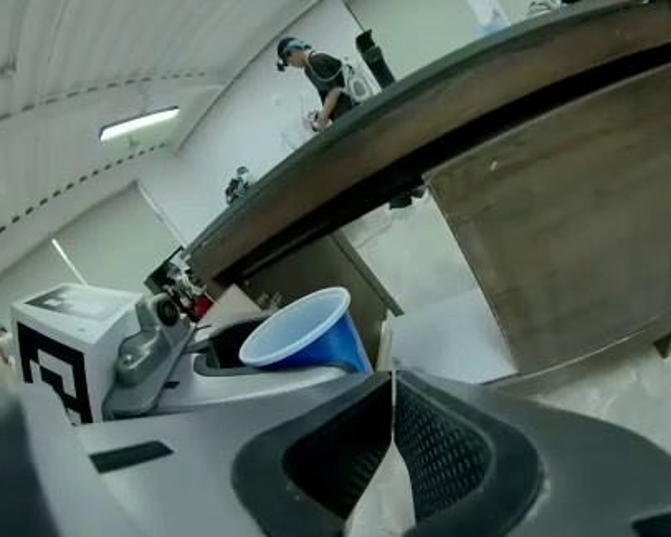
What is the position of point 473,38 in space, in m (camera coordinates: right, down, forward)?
(1.671, -3.091, 2.217)

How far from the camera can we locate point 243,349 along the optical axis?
146 mm

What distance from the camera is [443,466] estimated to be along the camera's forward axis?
0.221 feet

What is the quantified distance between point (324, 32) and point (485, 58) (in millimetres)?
4003

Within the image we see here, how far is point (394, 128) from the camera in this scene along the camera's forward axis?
8.45 inches

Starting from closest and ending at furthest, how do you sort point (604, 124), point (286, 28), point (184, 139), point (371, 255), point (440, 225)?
1. point (604, 124)
2. point (440, 225)
3. point (371, 255)
4. point (286, 28)
5. point (184, 139)

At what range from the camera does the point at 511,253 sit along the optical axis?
25.6cm

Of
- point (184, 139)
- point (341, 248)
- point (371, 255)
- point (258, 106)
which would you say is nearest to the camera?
point (341, 248)

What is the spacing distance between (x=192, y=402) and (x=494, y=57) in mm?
323

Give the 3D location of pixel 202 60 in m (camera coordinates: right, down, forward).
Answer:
(-1.944, -2.700, 2.677)

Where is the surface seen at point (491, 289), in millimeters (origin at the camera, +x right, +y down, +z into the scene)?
(208, 32, 295)

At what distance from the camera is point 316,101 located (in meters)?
3.277

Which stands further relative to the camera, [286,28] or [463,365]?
[286,28]

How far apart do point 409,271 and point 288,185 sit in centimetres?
116.8

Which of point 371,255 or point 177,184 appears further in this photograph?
point 177,184

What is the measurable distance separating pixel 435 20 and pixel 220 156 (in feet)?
13.265

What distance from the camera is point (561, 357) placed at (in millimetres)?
337

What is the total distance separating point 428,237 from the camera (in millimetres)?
1495

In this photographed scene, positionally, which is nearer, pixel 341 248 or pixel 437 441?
pixel 437 441

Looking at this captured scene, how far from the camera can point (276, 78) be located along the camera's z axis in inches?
126.19

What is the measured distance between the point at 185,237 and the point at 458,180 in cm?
523.9

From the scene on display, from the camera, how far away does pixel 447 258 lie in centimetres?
120.5

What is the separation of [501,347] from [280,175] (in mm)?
542
